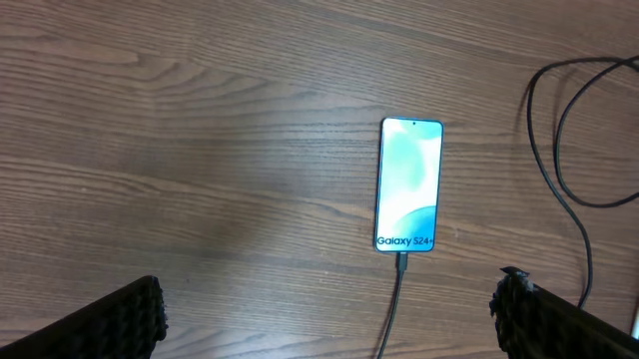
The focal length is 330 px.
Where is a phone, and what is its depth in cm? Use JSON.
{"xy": [409, 186], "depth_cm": 38.1}
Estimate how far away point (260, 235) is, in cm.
36.4
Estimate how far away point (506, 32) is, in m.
0.395
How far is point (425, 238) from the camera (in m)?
0.389
